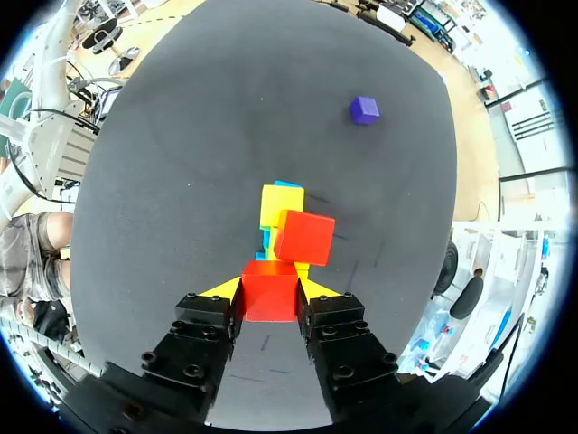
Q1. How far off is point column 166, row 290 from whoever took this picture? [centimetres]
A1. 20.9 cm

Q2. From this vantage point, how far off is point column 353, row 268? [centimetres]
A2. 23.1 cm

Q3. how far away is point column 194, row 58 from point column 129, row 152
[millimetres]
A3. 187 mm

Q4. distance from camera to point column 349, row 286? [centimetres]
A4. 23.0 cm

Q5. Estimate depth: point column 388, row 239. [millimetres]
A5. 236 mm

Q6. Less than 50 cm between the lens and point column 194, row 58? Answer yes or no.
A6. yes

